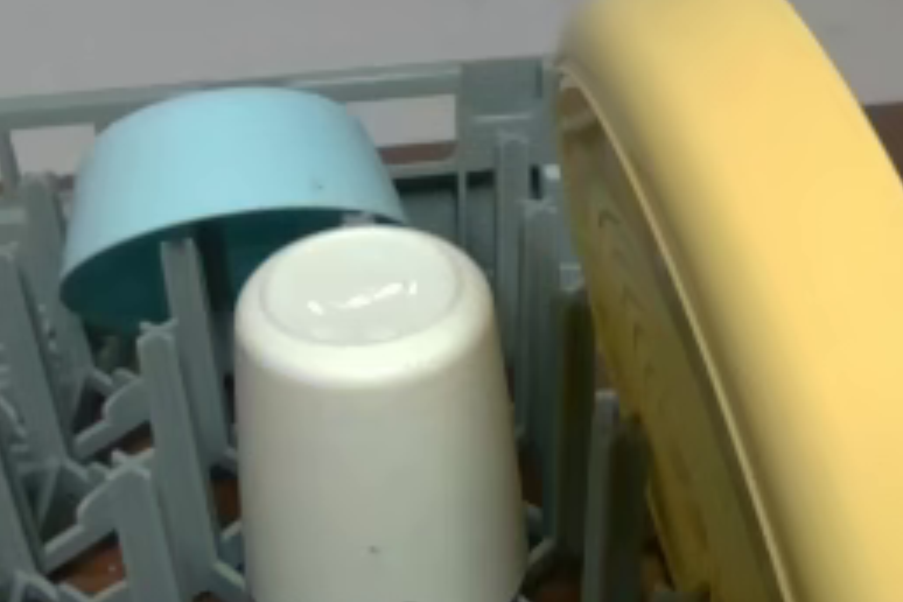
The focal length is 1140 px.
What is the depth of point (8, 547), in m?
0.330
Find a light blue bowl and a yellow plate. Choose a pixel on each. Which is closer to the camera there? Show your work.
Light blue bowl: pixel (229, 166), depth ≈ 33.4 cm
Yellow plate: pixel (845, 495), depth ≈ 11.8 cm
Comparison: 11.8 < 33.4
Answer: yellow plate
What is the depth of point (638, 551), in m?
0.258
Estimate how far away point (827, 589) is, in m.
0.119
